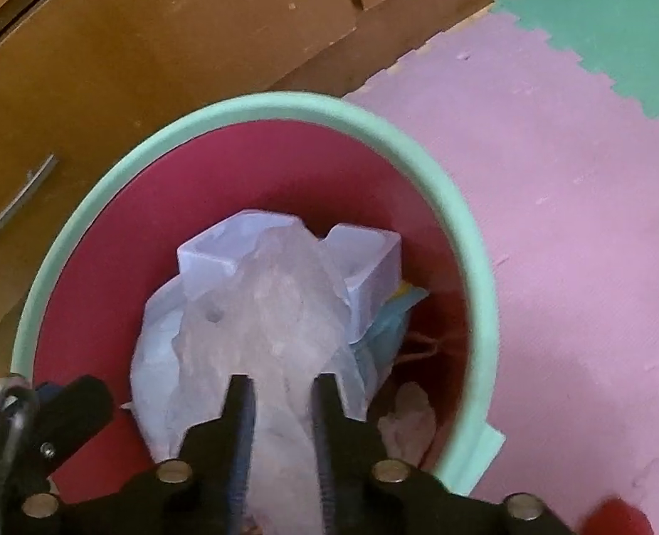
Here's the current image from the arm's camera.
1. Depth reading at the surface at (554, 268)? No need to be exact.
Approximately 0.40 m.
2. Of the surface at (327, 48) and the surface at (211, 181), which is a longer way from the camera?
The surface at (327, 48) is the farther one.
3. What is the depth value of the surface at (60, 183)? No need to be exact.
About 0.33 m from the camera.
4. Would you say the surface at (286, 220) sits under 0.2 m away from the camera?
No.
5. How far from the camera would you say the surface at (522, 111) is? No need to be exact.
The camera is 0.47 m from the surface at (522, 111).
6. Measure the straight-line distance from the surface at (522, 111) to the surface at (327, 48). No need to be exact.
Around 0.24 m.
